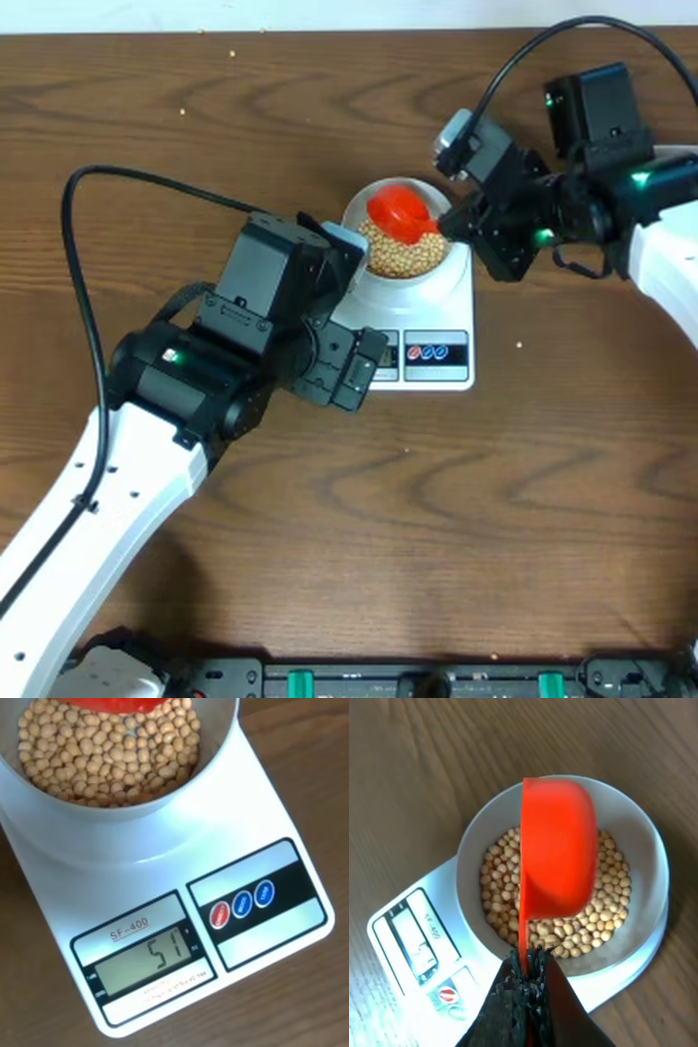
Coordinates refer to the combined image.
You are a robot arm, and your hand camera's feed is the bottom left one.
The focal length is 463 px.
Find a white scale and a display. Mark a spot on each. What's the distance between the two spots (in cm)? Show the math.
White scale: pixel (145, 867), depth ≈ 25.9 cm
Display: pixel (145, 959), depth ≈ 25.9 cm
Difference across the image ≈ 5.2 cm
Depth difference = 25.9 − 25.9 = 0.0 cm
Total distance = √(difference across the image² + depth difference²) = √(5.2² + 0.0²) = 5.2 cm
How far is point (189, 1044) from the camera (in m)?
0.270
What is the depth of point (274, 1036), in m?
0.271
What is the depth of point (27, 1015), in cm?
27.2
